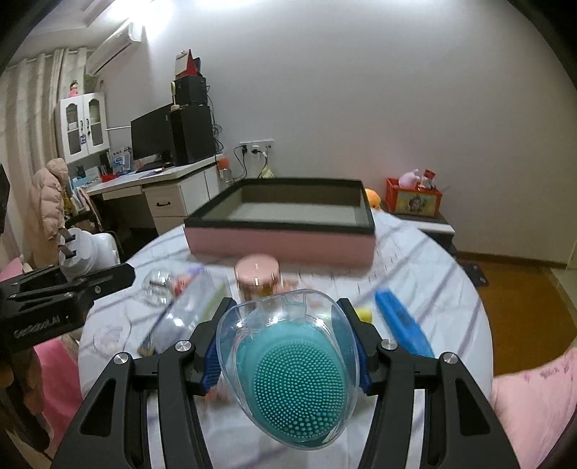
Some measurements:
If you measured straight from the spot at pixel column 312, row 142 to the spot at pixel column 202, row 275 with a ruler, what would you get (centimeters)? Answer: 130.6 centimeters.
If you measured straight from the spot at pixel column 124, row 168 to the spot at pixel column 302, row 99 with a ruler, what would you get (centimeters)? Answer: 176.2 centimeters.
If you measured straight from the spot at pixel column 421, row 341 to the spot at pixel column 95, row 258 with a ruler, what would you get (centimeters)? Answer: 29.4 centimeters.
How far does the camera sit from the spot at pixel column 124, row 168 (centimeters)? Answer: 166.7 centimeters.
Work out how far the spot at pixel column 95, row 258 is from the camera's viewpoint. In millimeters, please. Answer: 142 millimeters.
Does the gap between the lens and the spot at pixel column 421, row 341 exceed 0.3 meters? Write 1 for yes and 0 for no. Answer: 0
